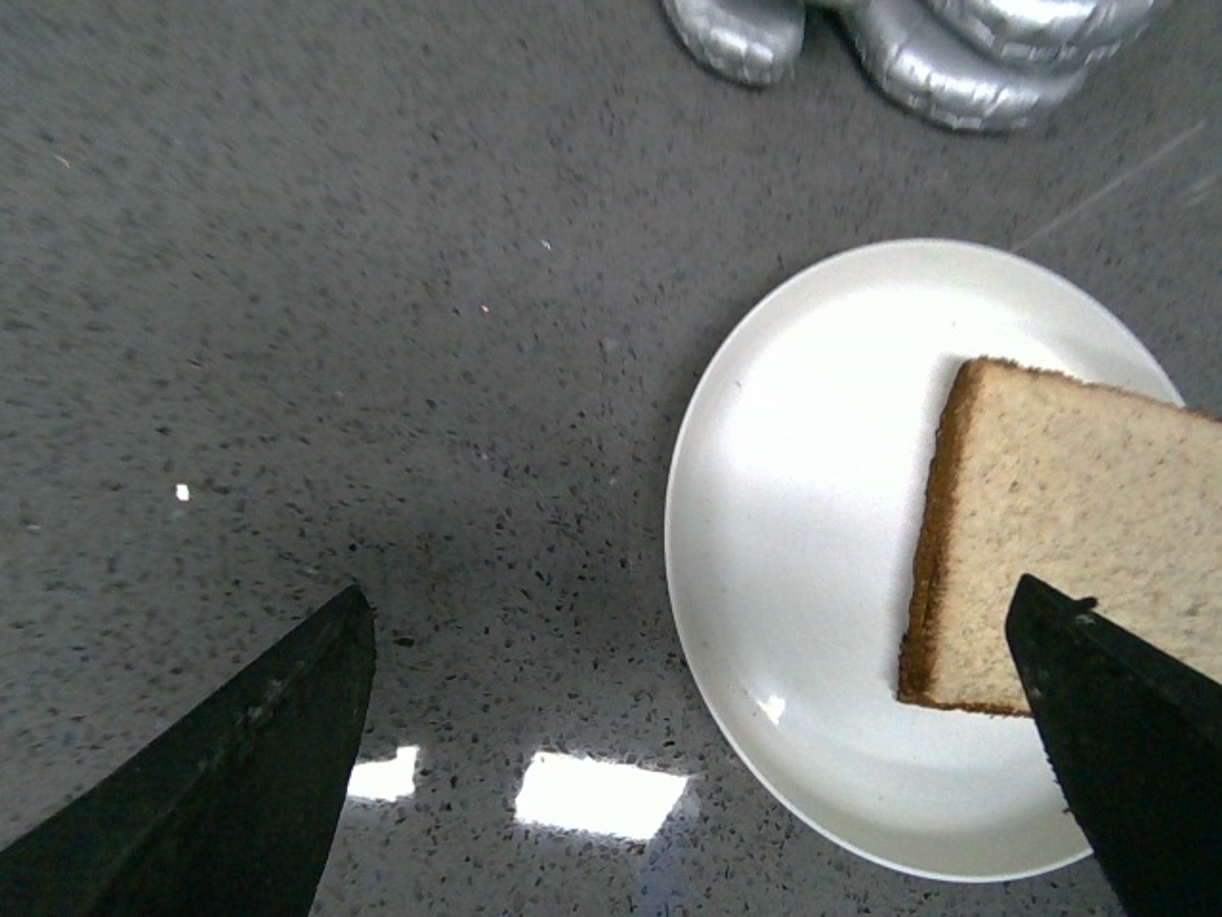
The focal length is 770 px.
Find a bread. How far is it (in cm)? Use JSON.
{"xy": [1079, 486], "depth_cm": 23.2}
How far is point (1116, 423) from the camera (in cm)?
23.6
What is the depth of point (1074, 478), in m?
0.233
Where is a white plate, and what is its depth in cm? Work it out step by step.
Pixel: (795, 495)
Edges: (841, 843), (965, 244)
Size in pixels = √((965 - 841)² + (843 - 244)²) = 612 px
True size ≈ 18.4 cm
Depth = focal length · true size / size in pixels = 770 · 18.4 / 612 = 23.2 cm
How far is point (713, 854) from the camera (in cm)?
20.7
